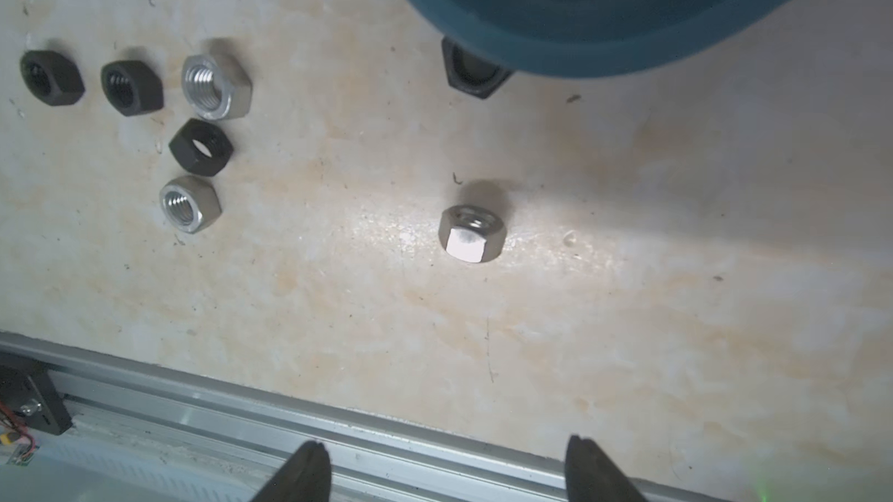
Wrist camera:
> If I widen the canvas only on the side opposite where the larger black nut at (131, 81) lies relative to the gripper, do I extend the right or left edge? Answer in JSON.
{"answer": "right"}
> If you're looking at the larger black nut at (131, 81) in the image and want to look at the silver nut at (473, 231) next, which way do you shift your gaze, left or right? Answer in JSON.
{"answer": "right"}
